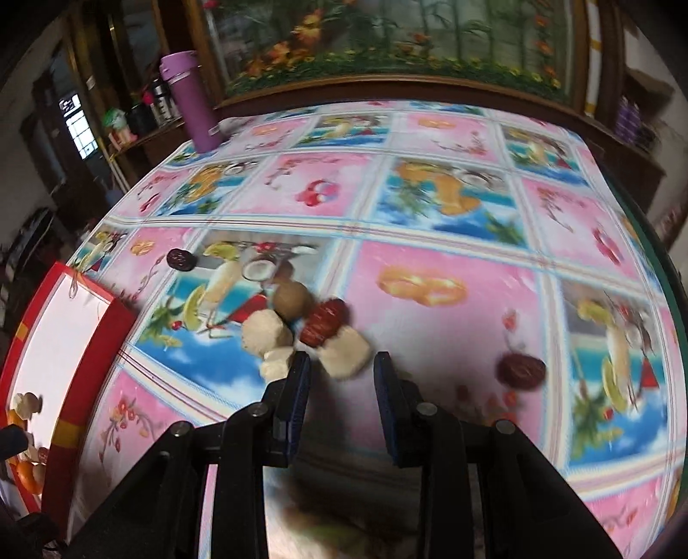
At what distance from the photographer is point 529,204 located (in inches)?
7.57

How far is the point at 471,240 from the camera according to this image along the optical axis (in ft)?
0.562

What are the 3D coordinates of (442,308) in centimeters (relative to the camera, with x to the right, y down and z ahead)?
(5.7, 1.0, 14.3)

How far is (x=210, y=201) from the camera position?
0.261 meters

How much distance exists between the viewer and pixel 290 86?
91.2 centimetres

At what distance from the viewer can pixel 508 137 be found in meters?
0.271

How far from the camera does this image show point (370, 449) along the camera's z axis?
10.4 centimetres

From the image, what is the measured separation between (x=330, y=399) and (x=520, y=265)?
0.150 metres

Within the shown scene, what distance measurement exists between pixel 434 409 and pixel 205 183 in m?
0.356

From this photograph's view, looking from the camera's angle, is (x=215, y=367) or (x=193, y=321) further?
(x=193, y=321)

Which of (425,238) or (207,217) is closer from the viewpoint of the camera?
(425,238)

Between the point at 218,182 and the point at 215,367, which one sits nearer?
the point at 215,367

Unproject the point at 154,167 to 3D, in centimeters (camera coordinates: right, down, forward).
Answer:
(-121.0, -80.2, 126.2)

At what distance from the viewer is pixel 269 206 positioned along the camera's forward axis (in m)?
0.229

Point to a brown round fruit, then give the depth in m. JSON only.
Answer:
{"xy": [293, 300], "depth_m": 0.139}

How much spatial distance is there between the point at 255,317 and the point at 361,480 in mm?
96

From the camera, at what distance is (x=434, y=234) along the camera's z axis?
17.9 centimetres

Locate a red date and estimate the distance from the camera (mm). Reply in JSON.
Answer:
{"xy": [325, 320], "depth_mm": 133}

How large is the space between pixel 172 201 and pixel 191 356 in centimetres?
25.4
